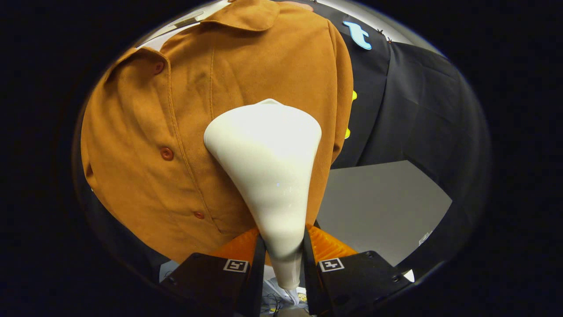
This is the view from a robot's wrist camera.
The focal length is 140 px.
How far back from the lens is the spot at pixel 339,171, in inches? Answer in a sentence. It's about 14.0 in away.
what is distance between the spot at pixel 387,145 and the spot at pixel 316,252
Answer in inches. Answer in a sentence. That's roughly 41.1 in.
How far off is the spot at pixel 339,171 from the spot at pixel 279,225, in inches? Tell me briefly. Estimated: 11.6 in.
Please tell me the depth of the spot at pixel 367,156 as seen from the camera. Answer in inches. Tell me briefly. Estimated at 38.1 in.
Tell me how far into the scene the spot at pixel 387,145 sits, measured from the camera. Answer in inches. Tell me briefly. 32.3 in, roughly.
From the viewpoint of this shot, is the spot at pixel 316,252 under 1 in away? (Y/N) N
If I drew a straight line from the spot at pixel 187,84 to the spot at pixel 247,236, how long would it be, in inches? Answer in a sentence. It's about 6.3 in.
